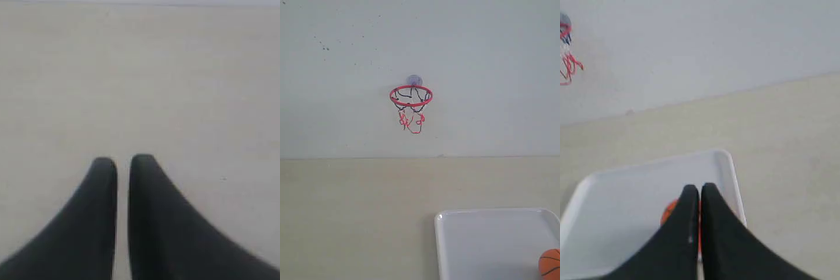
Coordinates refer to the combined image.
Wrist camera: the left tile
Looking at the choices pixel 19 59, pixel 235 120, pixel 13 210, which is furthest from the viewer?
pixel 19 59

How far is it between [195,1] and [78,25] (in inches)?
7.69

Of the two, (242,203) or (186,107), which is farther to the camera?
(186,107)

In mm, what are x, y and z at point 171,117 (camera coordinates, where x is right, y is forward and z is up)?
(31, 455, 22)

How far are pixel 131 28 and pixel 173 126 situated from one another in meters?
0.221

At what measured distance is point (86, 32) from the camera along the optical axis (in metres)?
0.595

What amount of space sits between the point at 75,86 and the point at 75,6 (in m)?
0.230

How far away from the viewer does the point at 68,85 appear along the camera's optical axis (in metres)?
0.486

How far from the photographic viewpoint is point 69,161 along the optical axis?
0.394m

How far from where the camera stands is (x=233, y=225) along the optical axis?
1.165 feet

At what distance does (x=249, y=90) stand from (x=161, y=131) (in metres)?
0.131

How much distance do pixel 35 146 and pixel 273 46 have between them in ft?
1.169

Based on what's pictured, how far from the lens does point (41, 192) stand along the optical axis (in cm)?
36.5

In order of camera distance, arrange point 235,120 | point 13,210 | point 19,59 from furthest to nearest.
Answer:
point 19,59, point 235,120, point 13,210

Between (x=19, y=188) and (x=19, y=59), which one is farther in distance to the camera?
(x=19, y=59)

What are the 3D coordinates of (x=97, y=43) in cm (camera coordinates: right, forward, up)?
(-5.5, 57.0, 12.5)

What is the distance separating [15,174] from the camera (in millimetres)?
379

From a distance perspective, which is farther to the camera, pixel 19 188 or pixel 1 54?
pixel 1 54

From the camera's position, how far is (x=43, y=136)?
1.370ft

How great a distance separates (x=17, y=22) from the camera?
60.3cm

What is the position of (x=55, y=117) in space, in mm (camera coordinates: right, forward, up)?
(-84, 440, 21)

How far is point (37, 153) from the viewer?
15.72 inches

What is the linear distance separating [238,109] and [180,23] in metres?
0.215
